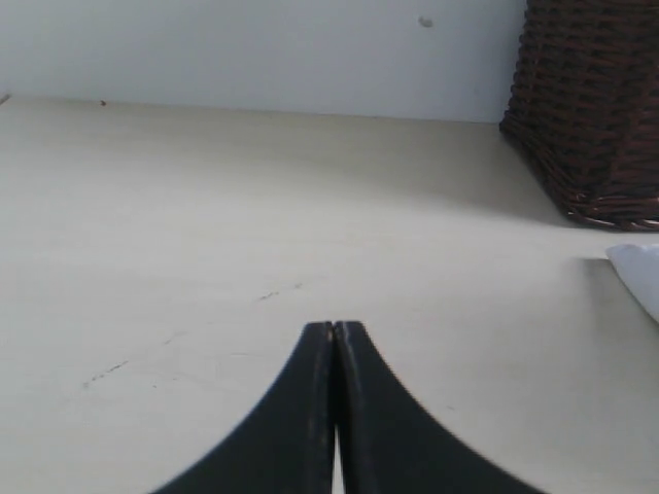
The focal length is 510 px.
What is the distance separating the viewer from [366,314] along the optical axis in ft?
1.235

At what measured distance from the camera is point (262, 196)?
1.668 ft

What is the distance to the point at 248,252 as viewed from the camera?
43.0 cm

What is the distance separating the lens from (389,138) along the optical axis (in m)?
0.640

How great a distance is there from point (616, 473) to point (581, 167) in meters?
0.288

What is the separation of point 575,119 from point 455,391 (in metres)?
0.308

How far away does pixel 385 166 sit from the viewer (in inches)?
22.70

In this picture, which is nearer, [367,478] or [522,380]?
[367,478]

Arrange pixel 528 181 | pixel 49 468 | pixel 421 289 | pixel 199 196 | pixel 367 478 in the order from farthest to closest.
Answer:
pixel 528 181
pixel 199 196
pixel 421 289
pixel 49 468
pixel 367 478

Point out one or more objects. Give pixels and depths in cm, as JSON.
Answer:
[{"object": "wrinkled white cotton T-shirt", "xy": [640, 276], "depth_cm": 41.7}]

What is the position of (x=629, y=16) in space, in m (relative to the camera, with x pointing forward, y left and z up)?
(0.405, -0.239, 0.164)

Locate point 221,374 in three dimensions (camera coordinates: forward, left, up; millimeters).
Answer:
(325, 68, -96)

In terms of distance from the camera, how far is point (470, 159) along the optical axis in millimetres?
604

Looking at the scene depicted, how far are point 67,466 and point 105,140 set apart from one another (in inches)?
16.02

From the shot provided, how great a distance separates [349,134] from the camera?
2.116ft

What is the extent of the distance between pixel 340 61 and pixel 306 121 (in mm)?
88

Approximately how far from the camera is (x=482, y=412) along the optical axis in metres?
0.313

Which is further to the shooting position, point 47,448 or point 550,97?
point 550,97
